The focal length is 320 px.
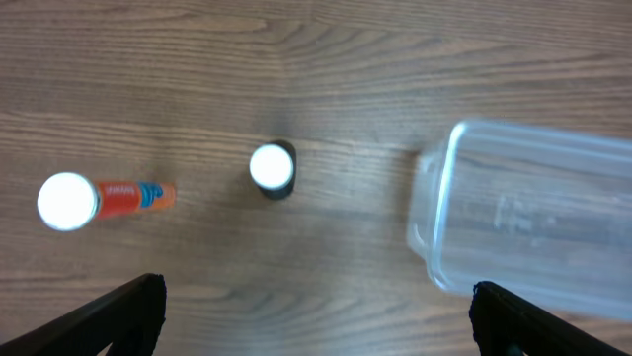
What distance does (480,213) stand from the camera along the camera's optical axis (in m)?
0.336

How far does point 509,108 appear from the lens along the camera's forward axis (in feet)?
1.115

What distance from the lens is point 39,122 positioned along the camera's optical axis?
328 mm

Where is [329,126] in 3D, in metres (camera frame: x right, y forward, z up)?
(0.012, 0.334, 0.055)

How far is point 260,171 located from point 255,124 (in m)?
0.124

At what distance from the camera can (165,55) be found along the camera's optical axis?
1.090 ft

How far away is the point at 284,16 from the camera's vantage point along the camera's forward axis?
0.336 m

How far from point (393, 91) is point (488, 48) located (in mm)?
113

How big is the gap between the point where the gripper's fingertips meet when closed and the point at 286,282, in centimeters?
24.8

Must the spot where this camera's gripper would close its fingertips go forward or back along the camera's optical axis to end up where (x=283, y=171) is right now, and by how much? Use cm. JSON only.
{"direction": "forward", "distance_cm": 12.9}

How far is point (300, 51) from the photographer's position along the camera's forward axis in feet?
1.100

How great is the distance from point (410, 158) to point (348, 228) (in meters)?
0.098

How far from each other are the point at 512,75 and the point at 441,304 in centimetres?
25.4

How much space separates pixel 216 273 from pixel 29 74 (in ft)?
0.928

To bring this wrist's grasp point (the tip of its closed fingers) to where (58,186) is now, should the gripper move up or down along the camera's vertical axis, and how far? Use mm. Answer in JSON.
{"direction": "up", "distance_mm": 29}

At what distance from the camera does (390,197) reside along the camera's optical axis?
0.334 metres

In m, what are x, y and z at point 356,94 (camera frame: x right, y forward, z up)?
(0.041, 0.336, 0.088)

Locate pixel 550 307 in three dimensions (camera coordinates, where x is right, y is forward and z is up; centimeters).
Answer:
(24.7, 33.7, -13.6)

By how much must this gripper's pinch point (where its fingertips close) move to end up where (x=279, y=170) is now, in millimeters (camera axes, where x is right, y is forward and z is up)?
(-25, 129, 39)

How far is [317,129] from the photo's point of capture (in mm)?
334

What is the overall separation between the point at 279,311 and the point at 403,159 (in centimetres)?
20.2

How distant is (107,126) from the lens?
0.329 m
